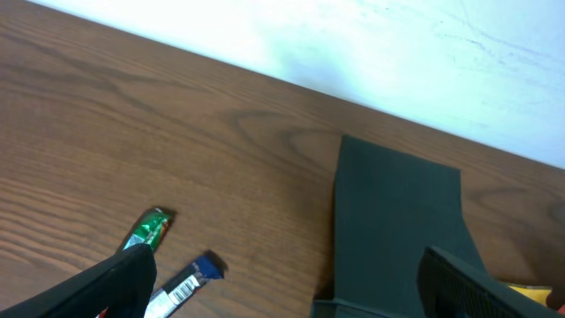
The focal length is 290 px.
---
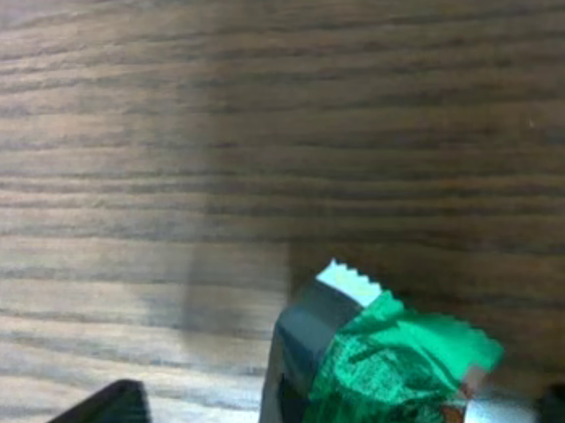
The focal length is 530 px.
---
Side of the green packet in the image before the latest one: left.
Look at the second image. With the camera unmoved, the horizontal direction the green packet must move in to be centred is left.
